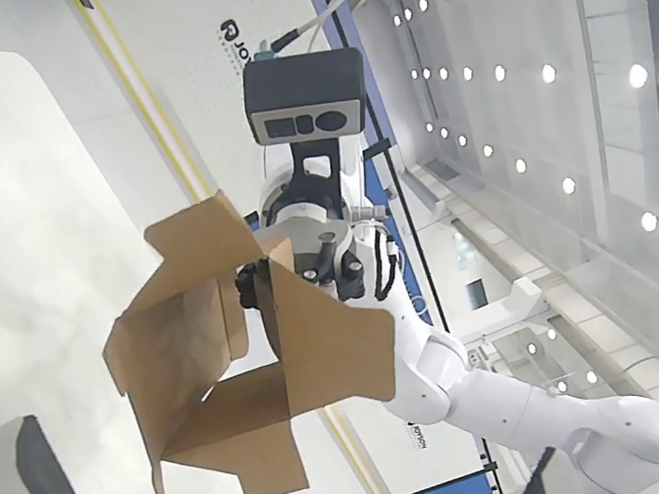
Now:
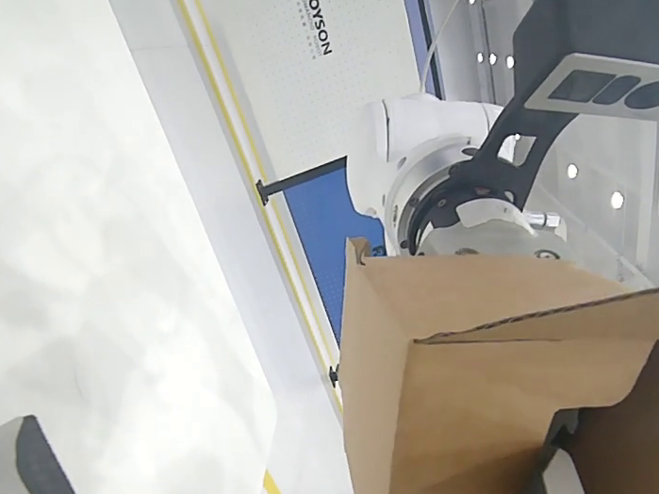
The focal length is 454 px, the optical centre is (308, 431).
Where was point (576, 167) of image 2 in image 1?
[524, 161]
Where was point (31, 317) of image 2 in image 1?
[20, 358]
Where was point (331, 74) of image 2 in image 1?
hidden
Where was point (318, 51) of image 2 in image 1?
hidden
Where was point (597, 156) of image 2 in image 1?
[542, 147]
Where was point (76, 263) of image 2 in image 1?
[52, 312]
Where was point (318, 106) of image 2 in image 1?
hidden
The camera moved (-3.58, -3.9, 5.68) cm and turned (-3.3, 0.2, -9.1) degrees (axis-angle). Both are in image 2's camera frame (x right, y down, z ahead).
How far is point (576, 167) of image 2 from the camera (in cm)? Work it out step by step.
In image 1: (524, 161)
Lens distortion: too large to triangulate
Estimated depth ≈ 515.1 cm
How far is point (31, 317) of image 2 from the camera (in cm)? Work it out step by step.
In image 1: (20, 358)
Lens distortion: too large to triangulate
Estimated depth ≈ 29.6 cm
